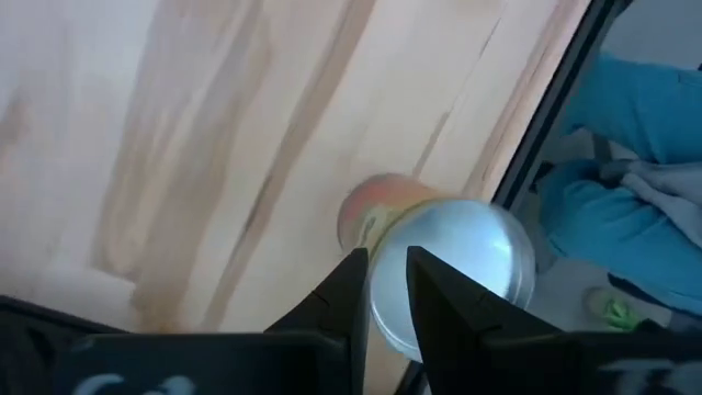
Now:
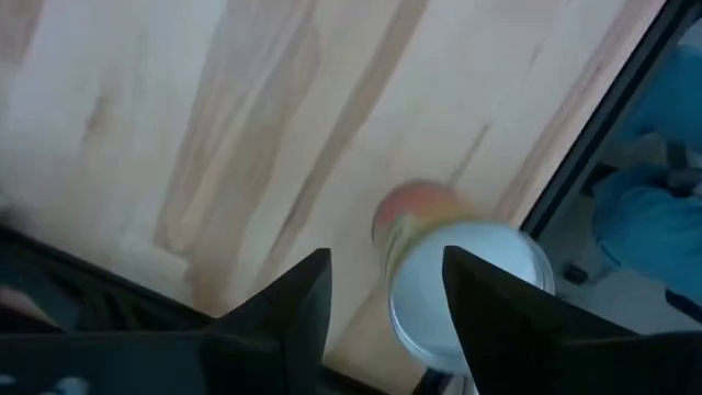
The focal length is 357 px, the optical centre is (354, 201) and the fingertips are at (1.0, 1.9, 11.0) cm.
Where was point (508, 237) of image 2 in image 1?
[480, 213]
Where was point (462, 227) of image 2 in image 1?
[435, 208]
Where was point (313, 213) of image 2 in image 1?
[274, 214]
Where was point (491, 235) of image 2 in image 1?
[464, 213]
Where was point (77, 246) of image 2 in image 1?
out of view
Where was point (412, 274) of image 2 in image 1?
[390, 263]
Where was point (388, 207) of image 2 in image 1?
[354, 202]
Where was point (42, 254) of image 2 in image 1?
out of view
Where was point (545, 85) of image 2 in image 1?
[497, 72]
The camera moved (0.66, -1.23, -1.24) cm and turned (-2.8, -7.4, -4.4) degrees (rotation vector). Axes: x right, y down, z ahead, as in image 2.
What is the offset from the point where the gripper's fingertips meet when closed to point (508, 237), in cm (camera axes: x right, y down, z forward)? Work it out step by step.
Same point in image 1: (480, 213)
Lens distortion: small
With the camera's turn undone = (480, 213) rotated by (2.8, 7.4, 4.4) degrees = (534, 208)
Shift in y = 208 - 237 = -29 px
Pixels from centre = 208 - 201 = 7 px
Depth = (focal length * move down - pixels from centre * move ahead) / shift = (357 * (-1.23) - 7 * (-1.24)) / (-29) = (-439.11 - (-8.68)) / (-29) = -430.43 / (-29) = 14.8 cm
Right of the camera = (x - centre x) * depth / focal length = (508 - 354) * 14.8 / 357 = 6.4 cm
Down from the camera = (y - centre y) * depth / focal length = (237 - 201) * 14.8 / 357 = 1.5 cm
From the fingertips = (right, down, depth) - fingertips = (6.4, 1.5, 14.8) - (1.0, 1.9, 11.0) = (5.4, -0.4, 3.8) cm
If I closed now, would that point be between the fingertips? no
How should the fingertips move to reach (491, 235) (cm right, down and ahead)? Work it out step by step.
Same point in image 1: (464, 213)
Lens distortion: small
With the camera's turn undone = (464, 213) rotated by (2.8, 7.4, 4.4) degrees = (516, 206)
Shift in y = 206 - 235 = -29 px
Pixels from centre = 206 - 201 = 5 px
Depth = (focal length * move down - pixels from centre * move ahead) / shift = (357 * (-1.23) - 5 * (-1.24)) / (-29) = (-439.11 - (-6.2)) / (-29) = -432.91 / (-29) = 14.9 cm
Right of the camera = (x - centre x) * depth / focal length = (491 - 354) * 14.9 / 357 = 5.7 cm
Down from the camera = (y - centre y) * depth / focal length = (235 - 201) * 14.9 / 357 = 1.4 cm
From the fingertips = (right, down, depth) - fingertips = (5.7, 1.4, 14.9) - (1.0, 1.9, 11.0) = (4.7, -0.5, 3.9) cm
If I closed now, would that point be between the fingertips? no
